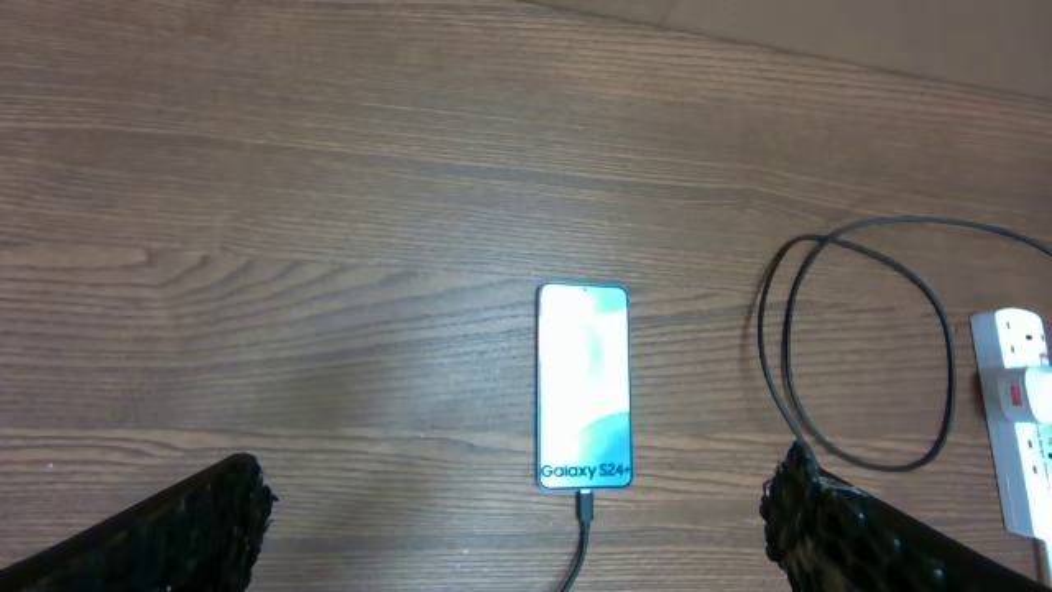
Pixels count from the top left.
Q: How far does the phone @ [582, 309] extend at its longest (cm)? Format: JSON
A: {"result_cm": 15.5}
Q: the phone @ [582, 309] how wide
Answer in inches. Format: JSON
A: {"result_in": 2.9}
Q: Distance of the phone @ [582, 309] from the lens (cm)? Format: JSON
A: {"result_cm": 42.6}
